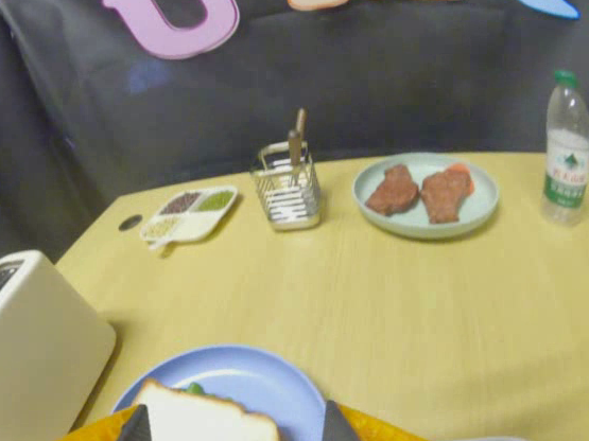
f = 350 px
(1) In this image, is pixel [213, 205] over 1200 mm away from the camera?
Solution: no
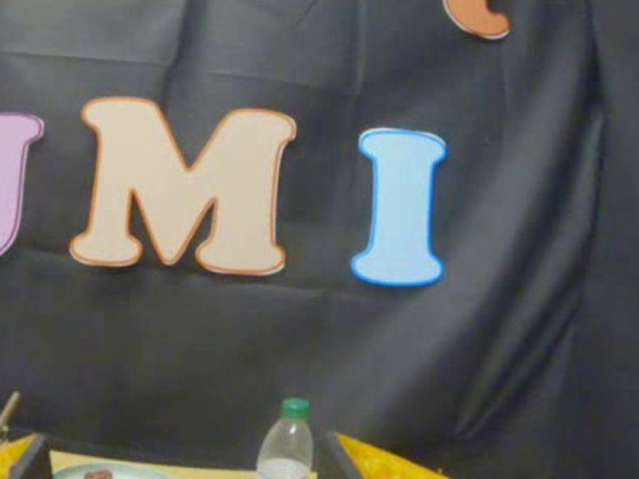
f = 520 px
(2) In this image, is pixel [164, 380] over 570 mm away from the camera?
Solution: yes
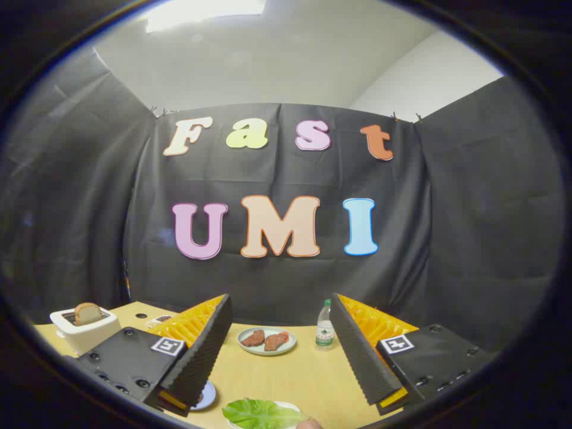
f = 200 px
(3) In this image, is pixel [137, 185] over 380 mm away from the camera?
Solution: yes
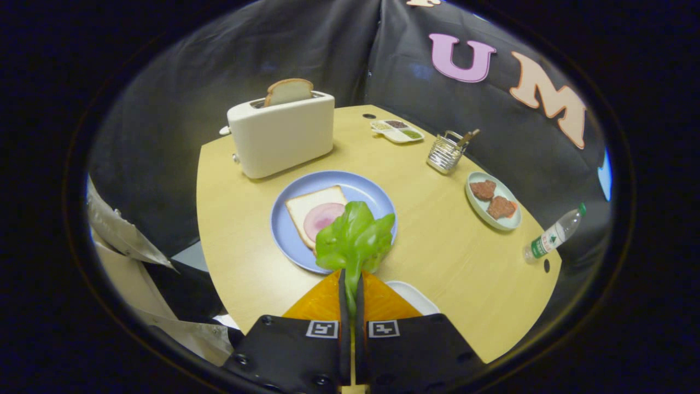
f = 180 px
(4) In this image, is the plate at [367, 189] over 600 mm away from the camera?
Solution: no
